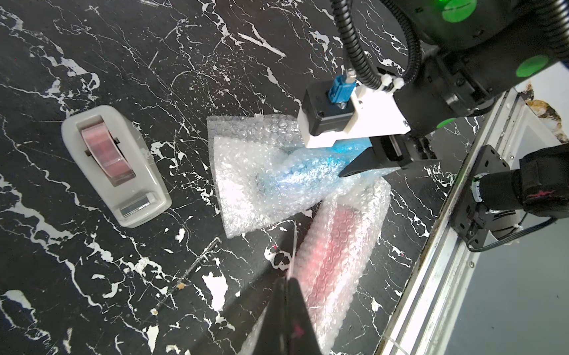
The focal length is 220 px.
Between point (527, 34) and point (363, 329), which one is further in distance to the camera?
point (363, 329)

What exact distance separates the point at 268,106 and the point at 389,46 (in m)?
0.29

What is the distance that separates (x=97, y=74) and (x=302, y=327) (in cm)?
35.4

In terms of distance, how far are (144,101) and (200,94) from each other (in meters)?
0.07

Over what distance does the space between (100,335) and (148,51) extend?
0.32 meters

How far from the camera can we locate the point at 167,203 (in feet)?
0.85

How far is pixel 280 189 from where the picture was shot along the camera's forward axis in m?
0.29

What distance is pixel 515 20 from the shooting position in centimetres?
12.1

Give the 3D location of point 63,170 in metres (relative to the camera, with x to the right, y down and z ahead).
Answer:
(-0.244, -0.008, 0.248)

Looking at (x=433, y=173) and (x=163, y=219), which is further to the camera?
(x=433, y=173)

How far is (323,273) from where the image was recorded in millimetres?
257

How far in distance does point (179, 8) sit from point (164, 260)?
0.33 m

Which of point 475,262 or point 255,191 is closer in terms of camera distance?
point 255,191

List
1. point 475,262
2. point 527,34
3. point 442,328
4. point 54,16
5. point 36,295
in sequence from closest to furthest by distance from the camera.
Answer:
point 527,34 → point 36,295 → point 54,16 → point 442,328 → point 475,262

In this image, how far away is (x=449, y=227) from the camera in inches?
15.31

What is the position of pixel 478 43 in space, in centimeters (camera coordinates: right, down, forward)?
(11.5, -7.5, 12.6)

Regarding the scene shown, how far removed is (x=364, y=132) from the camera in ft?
0.61

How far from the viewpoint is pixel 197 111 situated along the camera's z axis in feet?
0.98

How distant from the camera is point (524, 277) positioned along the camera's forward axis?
416mm

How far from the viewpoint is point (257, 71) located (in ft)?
1.10

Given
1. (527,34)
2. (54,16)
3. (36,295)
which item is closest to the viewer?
(527,34)

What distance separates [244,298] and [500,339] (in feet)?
1.41

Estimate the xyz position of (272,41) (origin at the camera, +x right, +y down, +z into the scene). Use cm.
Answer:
(-2.0, -20.9, 35.2)
